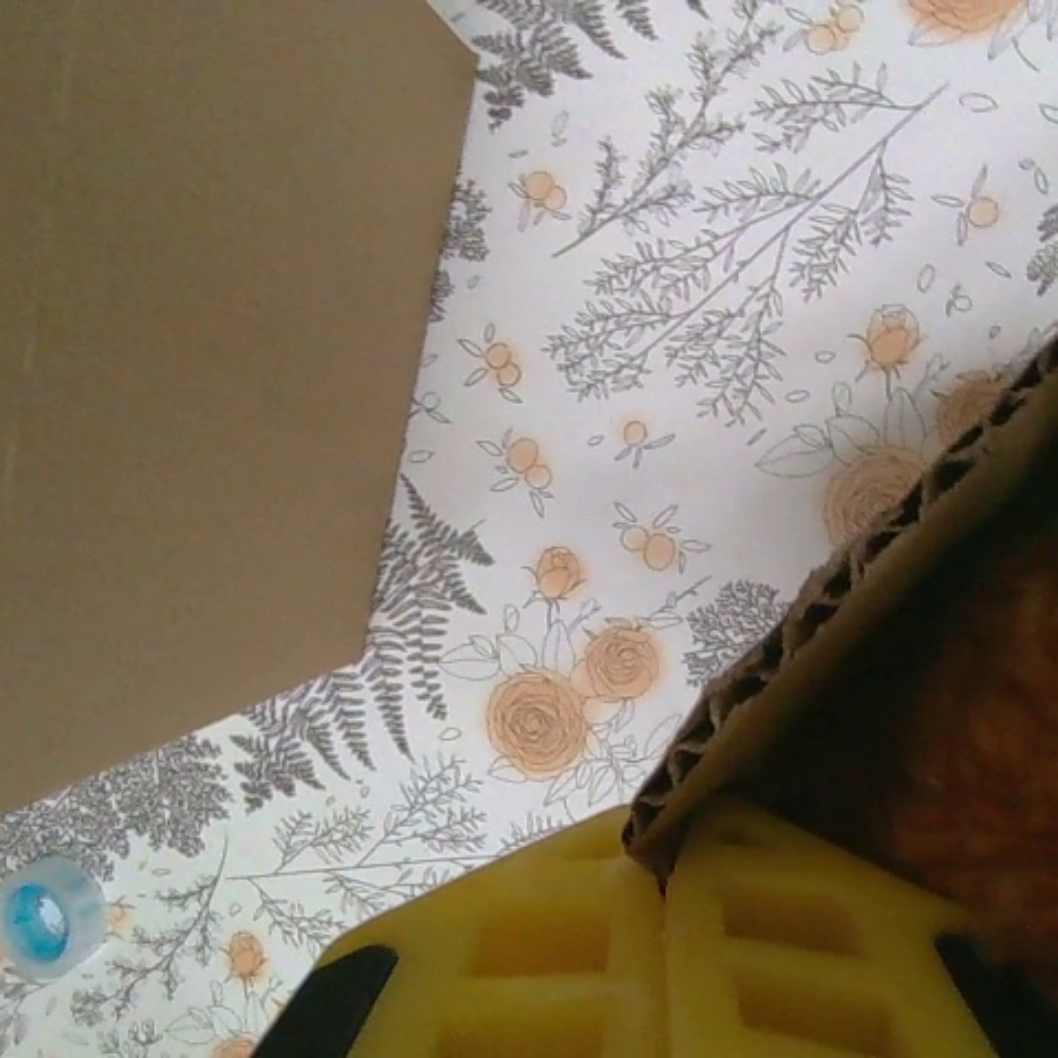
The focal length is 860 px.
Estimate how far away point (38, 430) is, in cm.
17.3
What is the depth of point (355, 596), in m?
0.319
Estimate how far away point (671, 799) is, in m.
0.079
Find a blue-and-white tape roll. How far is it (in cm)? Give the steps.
Position in the image: (49, 904)
Endpoints: (27, 867), (75, 964)
Span in pixels = √((75 − 27)² + (964 − 867)²) = 108 px
Actual span ≈ 4.8 cm
Depth = focal length × actual span ÷ span in pixels = 860 × 4.8 ÷ 108 = 38.2 cm
